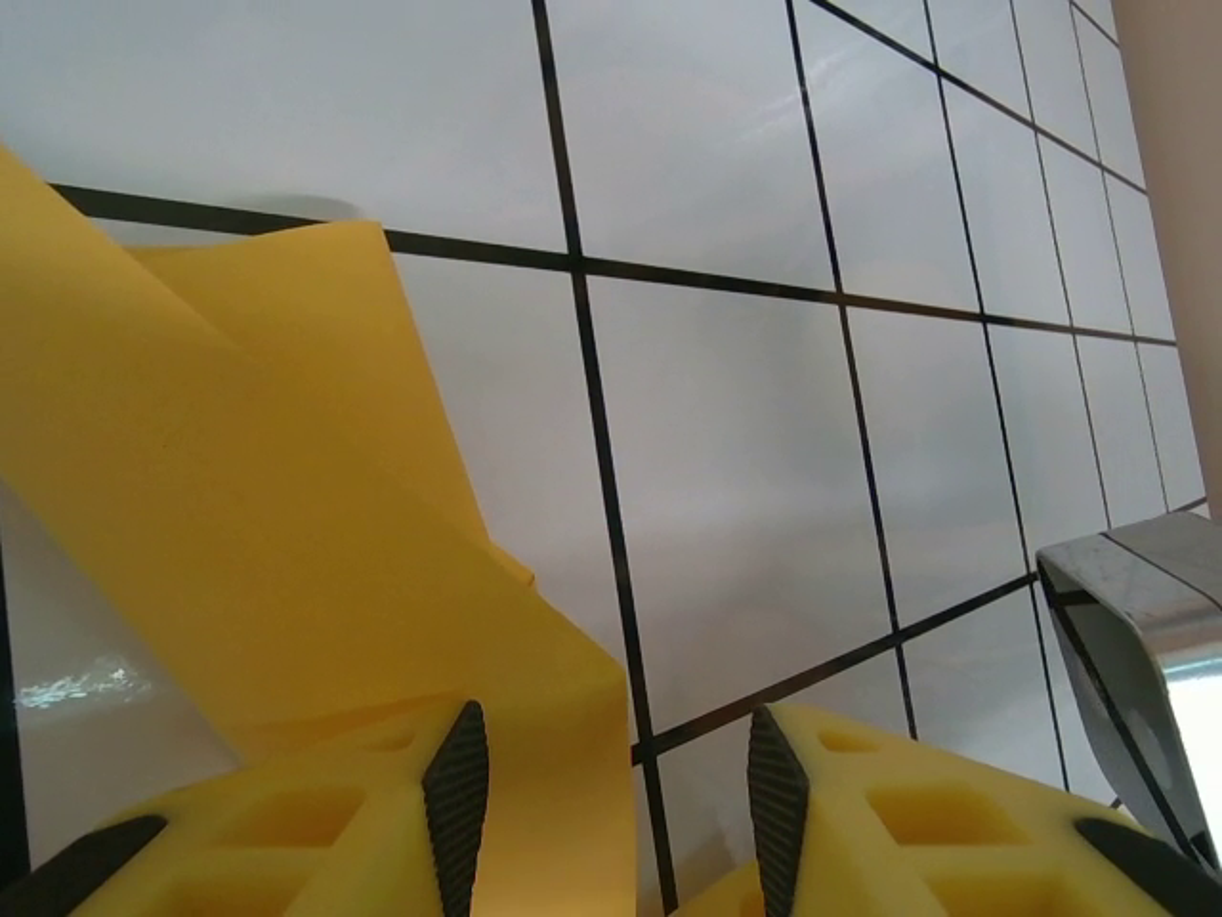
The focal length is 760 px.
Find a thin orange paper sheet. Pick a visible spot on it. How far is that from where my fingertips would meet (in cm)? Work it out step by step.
Where the fingertips would meet: pixel (618, 738), depth ~ 9.4 cm
Thin orange paper sheet: pixel (308, 597), depth ~ 10.8 cm
Ahead = object depth - fingertip depth = 10.8 - 9.4 = 1.4 cm
Right of the fingertips ~ -4.4 cm
Down from the fingertips ~ -1.5 cm
Total distance = sqrt(ahead**2 + right**2 + down**2) = sqrt(1.4**2 + (-4.4)**2 + (-1.5)**2) = 4.9 cm
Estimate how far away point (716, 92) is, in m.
0.198
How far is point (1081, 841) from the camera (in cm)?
6.1
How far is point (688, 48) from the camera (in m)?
0.193
